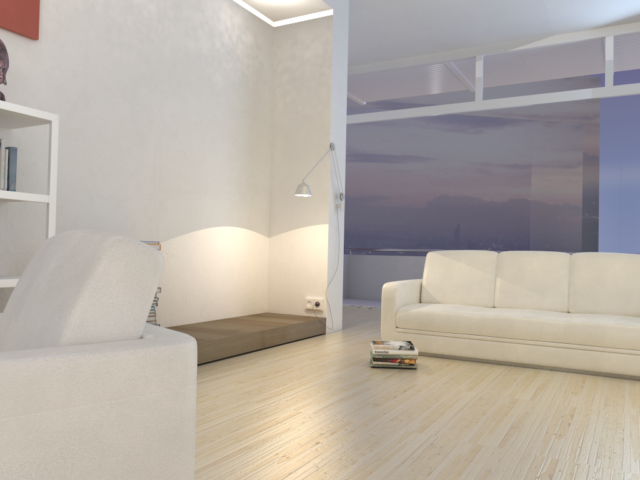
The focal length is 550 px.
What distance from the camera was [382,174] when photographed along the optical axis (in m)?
12.3

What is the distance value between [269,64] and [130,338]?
4.86 m

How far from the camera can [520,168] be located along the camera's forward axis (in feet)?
42.3

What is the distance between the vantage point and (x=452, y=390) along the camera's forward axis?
3.30 metres

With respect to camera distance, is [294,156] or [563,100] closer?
[294,156]

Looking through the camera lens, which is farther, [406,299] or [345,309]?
[345,309]

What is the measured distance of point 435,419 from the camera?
108 inches

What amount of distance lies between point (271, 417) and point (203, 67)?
11.0ft

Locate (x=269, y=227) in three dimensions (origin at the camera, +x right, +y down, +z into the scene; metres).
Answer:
(-0.54, -0.13, 5.83)

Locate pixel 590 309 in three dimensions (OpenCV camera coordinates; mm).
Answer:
(2101, 537, 4309)

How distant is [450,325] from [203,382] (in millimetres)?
1958

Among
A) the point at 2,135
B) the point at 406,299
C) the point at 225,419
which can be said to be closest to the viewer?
the point at 225,419

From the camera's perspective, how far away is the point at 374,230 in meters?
12.2

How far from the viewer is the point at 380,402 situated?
302 centimetres

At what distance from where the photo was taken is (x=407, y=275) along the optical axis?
8956 millimetres

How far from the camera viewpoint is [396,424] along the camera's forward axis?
2627 mm

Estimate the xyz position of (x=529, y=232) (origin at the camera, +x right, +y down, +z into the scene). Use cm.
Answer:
(488, -18, 1291)

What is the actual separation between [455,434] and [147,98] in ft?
11.0

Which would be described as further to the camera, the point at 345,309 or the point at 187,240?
the point at 345,309

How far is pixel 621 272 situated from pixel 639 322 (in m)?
0.62

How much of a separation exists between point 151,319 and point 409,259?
5.77m

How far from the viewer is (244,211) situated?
5450 millimetres

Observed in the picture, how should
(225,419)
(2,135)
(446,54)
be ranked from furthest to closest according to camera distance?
(446,54) → (2,135) → (225,419)
